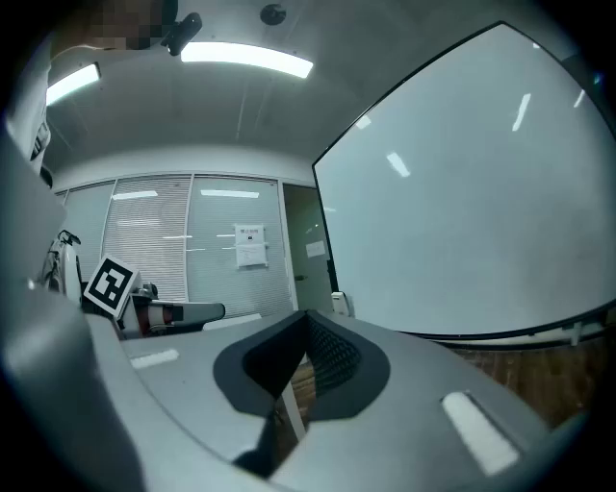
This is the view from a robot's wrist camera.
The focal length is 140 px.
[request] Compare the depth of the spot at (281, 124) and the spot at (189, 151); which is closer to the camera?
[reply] The spot at (189, 151).
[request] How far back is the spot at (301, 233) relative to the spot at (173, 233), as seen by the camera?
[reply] 80 centimeters.
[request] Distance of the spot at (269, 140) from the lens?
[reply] 194 centimeters.
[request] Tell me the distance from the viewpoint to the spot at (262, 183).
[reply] 174 centimeters.
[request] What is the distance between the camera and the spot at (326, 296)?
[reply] 193 centimeters.
